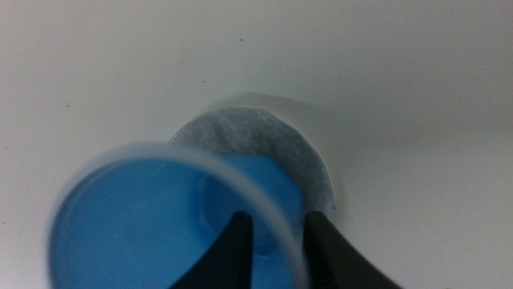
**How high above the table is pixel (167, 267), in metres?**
0.017

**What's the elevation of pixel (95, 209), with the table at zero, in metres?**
0.016

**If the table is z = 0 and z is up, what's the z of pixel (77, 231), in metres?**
0.019

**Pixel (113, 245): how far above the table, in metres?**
0.023

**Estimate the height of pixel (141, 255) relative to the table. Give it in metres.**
0.021

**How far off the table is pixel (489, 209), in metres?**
0.000

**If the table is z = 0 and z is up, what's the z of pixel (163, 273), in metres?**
0.016

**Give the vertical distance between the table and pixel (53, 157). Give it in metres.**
0.000

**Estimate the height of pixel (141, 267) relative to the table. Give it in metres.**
0.020

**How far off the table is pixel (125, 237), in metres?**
0.022

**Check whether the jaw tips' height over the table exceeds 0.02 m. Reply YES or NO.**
YES.

